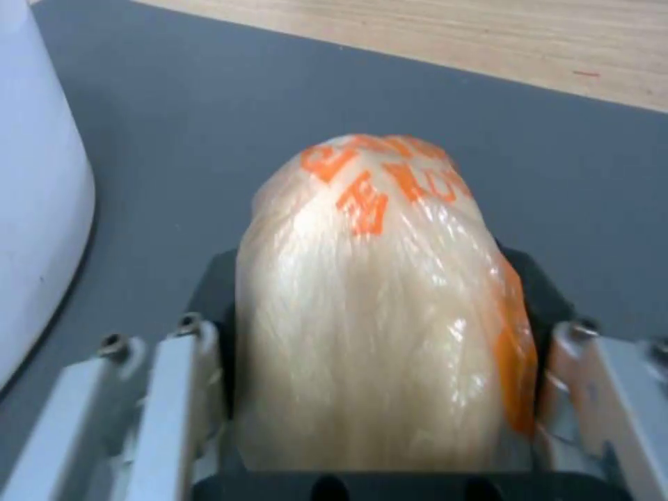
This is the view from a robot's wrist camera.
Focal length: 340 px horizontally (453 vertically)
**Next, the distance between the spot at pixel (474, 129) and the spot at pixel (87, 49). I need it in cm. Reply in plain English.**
Straight-line distance, the spot at pixel (474, 129) to the spot at pixel (87, 49): 28.8 cm.

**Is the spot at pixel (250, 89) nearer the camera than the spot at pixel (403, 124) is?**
no

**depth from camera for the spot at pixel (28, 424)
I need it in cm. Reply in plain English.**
The depth of the spot at pixel (28, 424) is 10.8 cm.

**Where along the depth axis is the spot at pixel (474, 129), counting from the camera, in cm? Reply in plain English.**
The distance between the lens and the spot at pixel (474, 129) is 16.5 cm.

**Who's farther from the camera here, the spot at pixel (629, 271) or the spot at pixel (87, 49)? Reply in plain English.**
Between the spot at pixel (629, 271) and the spot at pixel (87, 49), the greater distance from the camera belongs to the spot at pixel (87, 49).

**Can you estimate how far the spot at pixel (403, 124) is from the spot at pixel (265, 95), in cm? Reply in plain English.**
The distance separating the spot at pixel (265, 95) and the spot at pixel (403, 124) is roughly 8.4 cm.

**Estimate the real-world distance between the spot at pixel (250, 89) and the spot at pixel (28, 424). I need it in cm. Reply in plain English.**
The actual distance between the spot at pixel (250, 89) and the spot at pixel (28, 424) is close to 15.8 cm.

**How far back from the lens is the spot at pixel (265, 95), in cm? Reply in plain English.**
The spot at pixel (265, 95) sits 20.0 cm from the camera.

